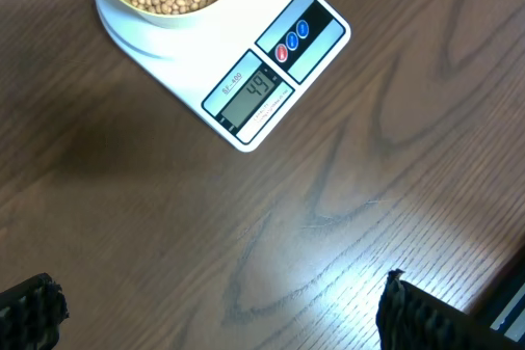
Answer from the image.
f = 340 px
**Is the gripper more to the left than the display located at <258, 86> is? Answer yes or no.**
yes

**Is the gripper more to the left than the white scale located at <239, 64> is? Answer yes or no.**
yes

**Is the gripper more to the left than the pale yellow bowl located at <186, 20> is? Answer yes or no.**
no

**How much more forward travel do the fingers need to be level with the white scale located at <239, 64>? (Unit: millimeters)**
240 mm.

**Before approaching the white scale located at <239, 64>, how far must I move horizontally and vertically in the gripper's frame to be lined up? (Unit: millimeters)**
It's 15 mm to the right and 33 mm up.

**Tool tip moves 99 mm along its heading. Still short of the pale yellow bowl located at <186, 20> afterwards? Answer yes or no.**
yes

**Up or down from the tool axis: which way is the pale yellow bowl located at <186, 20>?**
Shift up.

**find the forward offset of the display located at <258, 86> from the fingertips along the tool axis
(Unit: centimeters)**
23.4 cm or so.

